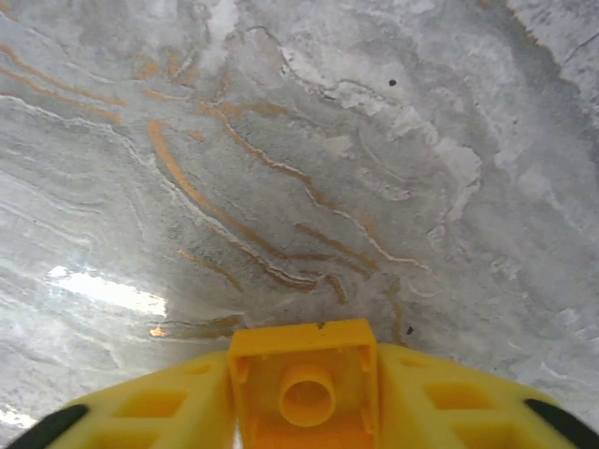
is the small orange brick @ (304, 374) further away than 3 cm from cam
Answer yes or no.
Yes

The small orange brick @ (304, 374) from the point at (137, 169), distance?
That's roughly 5.8 cm.

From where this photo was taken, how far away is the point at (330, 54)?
Approximately 7.8 cm.

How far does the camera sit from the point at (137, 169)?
Somewhere near 8.2 cm.

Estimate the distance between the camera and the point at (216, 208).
About 8.4 cm.

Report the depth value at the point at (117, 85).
Its depth is about 7.8 cm.

